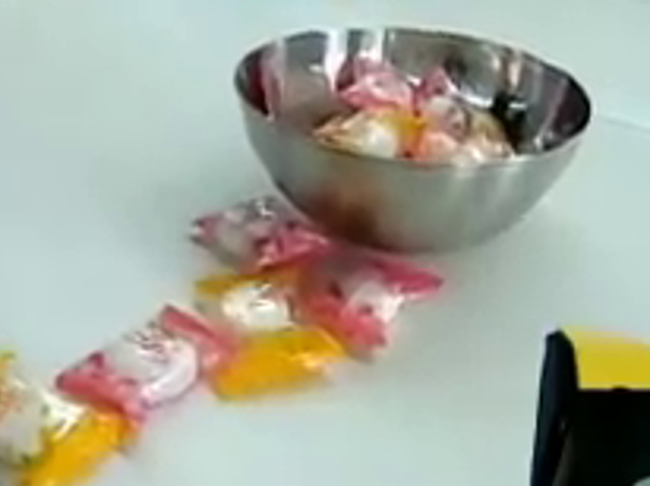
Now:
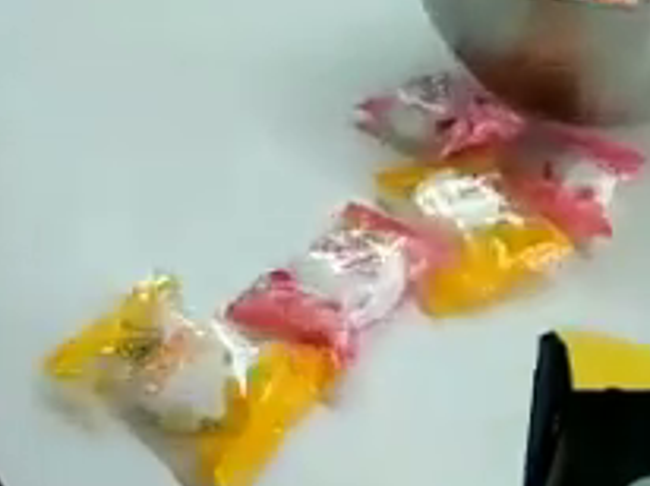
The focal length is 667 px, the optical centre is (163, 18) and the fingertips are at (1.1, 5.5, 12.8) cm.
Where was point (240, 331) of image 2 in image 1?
[61, 395]
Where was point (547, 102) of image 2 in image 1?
[353, 232]
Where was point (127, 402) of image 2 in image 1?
out of view
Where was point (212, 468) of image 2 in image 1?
out of view
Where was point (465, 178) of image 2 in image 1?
[264, 291]
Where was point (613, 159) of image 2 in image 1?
[408, 281]
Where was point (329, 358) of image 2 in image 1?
[126, 420]
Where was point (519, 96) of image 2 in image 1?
[331, 224]
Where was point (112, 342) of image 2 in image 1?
out of view
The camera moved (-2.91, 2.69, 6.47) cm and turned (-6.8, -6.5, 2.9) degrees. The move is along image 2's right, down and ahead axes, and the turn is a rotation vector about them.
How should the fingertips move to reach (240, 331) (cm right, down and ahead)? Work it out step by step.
Match in image 1: (61, 395)
Lens distortion: too large to triangulate
Depth ≈ 18.7 cm
Right of the camera ≈ 2.4 cm
Down from the camera ≈ 9.6 cm
Offset = (right, down, depth) - fingertips = (2.4, 9.6, 18.7) - (1.1, 5.5, 12.8) = (1.3, 4.1, 5.9) cm
Between the fingers? no
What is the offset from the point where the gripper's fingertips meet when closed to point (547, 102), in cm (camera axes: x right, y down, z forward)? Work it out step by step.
Match in image 1: (353, 232)
Lens distortion: too large to triangulate
Depth ≈ 23.8 cm
Right of the camera ≈ 15.6 cm
Down from the camera ≈ 3.4 cm
Offset = (right, down, depth) - fingertips = (15.6, 3.4, 23.8) - (1.1, 5.5, 12.8) = (14.5, -2.1, 11.0) cm
Between the fingers? no
